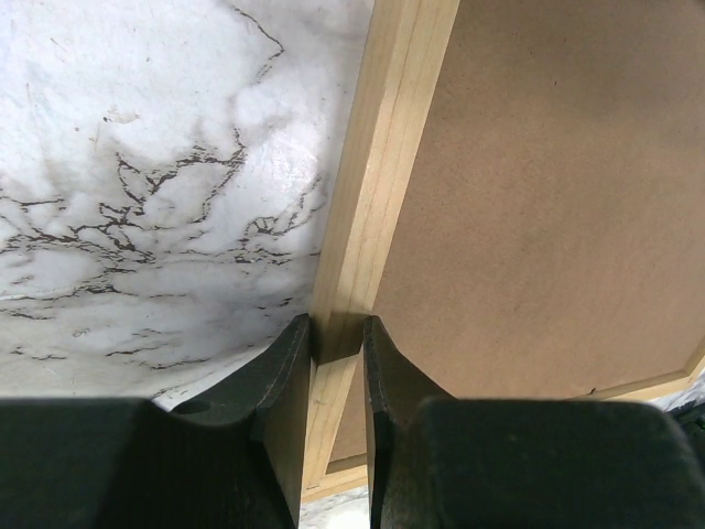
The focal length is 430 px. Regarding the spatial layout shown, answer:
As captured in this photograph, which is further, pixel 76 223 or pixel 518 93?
pixel 518 93

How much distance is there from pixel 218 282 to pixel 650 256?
210 millimetres

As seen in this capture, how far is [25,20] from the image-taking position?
0.270 feet

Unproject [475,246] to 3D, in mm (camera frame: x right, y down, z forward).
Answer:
(43, -8, 157)

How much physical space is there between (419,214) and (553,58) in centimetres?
6.2

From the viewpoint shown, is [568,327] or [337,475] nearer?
[337,475]

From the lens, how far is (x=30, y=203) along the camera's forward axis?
0.321 ft

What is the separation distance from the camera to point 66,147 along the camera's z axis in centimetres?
9.5

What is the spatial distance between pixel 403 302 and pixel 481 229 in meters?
0.038

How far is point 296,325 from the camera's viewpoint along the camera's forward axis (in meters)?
0.127

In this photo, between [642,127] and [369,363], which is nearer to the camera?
[369,363]

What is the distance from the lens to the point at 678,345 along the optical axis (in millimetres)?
297

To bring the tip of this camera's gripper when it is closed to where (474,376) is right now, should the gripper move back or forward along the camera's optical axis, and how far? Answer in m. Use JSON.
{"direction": "forward", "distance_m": 0.051}

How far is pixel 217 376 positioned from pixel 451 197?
0.323 ft

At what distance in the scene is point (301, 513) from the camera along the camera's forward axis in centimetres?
7.3

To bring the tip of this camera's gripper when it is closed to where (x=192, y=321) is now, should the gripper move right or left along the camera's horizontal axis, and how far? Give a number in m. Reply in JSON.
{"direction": "left", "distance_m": 0.043}

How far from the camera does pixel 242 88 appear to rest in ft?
0.343

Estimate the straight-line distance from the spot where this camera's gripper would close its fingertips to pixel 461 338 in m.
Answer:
0.060

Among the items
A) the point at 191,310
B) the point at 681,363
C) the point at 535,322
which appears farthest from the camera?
the point at 681,363

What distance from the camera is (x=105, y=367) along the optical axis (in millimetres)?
127

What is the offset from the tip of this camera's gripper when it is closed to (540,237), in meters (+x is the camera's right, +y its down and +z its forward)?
(0.080, -0.032, 0.021)

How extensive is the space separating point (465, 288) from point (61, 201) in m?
0.131

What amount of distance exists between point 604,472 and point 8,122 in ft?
0.383

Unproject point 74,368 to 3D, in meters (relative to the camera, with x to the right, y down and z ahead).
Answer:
(-0.081, 0.028, 0.123)

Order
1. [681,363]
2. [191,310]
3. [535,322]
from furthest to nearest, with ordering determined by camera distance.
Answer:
[681,363] > [535,322] > [191,310]

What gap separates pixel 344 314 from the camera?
0.133m

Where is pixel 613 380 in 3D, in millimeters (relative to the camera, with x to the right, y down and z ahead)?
(166, 72, 277)
